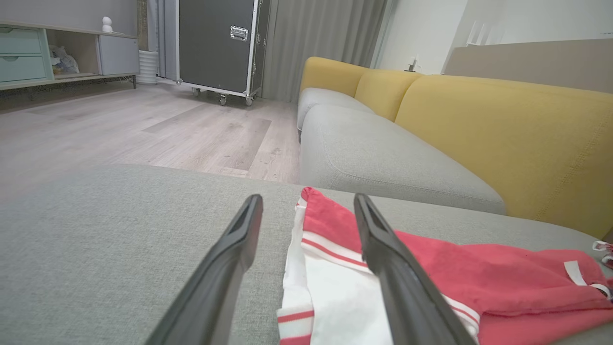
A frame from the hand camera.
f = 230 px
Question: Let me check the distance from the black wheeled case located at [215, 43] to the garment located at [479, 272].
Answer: ~2579 mm.

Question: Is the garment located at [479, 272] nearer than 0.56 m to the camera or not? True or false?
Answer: True.

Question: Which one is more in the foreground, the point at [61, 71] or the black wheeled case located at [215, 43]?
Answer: The point at [61, 71].

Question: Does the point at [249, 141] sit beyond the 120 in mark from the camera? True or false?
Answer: False.

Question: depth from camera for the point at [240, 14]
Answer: ~2059 mm.

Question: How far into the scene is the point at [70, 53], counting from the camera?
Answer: ~1773 mm.

